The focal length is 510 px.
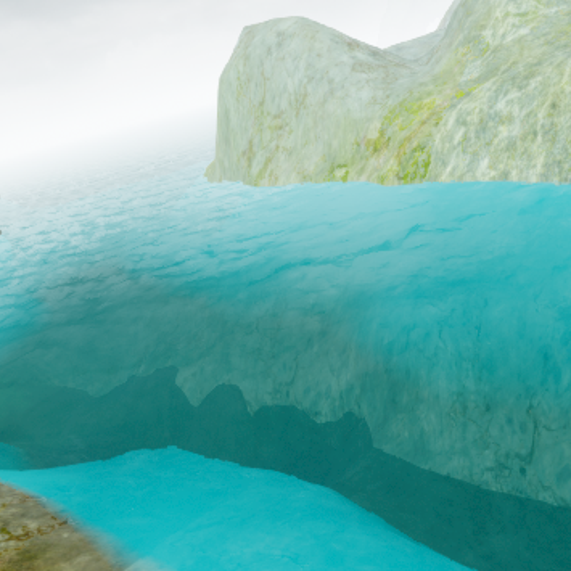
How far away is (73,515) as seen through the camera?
8.47 m

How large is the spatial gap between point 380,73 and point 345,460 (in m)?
20.2

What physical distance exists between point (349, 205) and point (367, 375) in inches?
365

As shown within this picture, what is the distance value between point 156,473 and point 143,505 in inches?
81.6

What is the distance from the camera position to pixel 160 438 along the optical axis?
24.2m

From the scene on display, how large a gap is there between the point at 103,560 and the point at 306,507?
9.99 feet

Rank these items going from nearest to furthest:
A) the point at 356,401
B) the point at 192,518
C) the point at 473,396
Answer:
the point at 192,518 → the point at 473,396 → the point at 356,401

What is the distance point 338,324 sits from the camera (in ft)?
69.3

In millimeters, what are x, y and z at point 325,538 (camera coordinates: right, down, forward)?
(619, 3735, 7463)

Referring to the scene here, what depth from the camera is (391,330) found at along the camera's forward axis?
16941 mm

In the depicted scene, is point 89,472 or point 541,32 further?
point 541,32

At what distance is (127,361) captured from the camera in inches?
1243

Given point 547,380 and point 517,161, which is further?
point 517,161

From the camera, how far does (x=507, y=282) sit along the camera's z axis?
15001mm

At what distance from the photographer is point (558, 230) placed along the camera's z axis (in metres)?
15.0

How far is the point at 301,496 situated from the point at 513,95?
16.7m

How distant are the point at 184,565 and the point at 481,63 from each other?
2290cm

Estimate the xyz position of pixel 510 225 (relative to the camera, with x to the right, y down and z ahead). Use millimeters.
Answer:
(7774, -2055, 16780)

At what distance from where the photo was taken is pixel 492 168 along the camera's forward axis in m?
18.5

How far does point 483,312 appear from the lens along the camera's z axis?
14.7m

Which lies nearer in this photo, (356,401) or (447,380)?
(447,380)

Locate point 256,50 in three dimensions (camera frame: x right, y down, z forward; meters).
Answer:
(-1.51, -14.39, 33.01)

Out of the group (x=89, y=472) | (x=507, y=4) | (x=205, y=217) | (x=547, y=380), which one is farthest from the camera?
(x=205, y=217)
